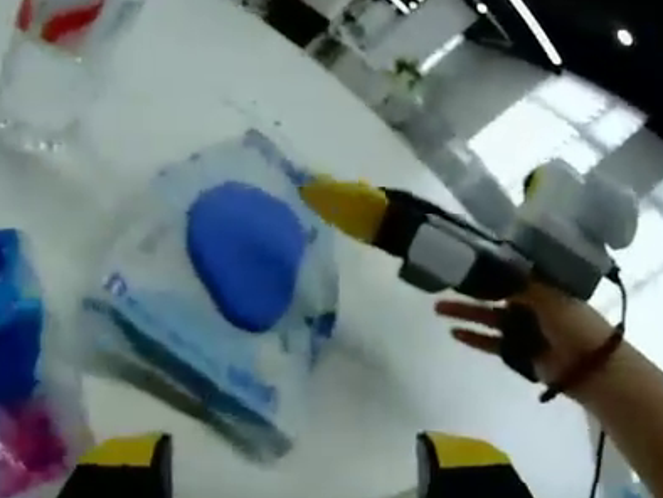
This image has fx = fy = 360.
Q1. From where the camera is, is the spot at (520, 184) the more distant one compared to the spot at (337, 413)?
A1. Yep.

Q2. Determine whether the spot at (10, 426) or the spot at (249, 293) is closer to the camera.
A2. The spot at (10, 426).

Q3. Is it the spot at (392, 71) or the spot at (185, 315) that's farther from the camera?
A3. The spot at (392, 71).

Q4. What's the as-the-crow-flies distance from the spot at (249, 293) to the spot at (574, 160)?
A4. 142.3 inches.

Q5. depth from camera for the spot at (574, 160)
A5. 108.5 inches.

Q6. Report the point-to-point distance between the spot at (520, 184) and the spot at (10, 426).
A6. 147.9 inches.

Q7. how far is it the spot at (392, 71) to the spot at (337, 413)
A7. 134.0 inches.

